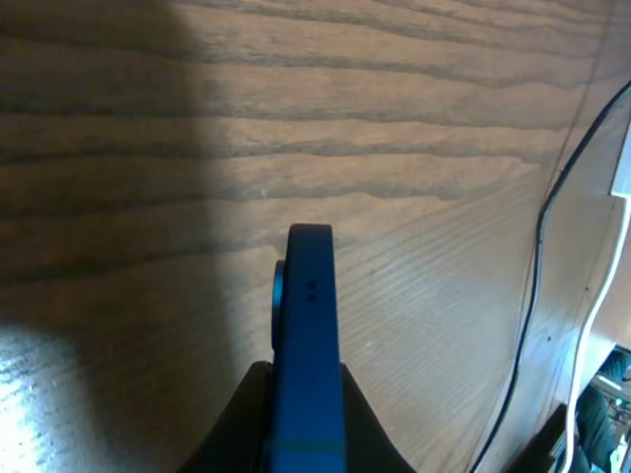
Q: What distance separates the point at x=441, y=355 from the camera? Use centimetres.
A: Roughly 25.0 centimetres from the viewpoint.
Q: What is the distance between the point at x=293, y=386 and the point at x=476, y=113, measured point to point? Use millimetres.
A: My estimate is 170 millimetres.
